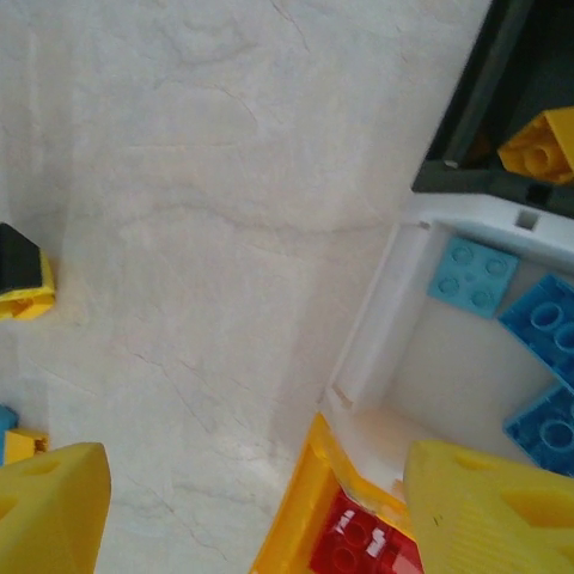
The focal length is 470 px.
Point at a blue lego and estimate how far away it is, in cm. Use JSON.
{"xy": [472, 275], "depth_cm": 22.3}
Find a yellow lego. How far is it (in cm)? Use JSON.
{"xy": [23, 443], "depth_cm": 39.4}
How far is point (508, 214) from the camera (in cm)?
16.9
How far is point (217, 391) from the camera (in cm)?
32.0
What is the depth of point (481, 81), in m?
0.21
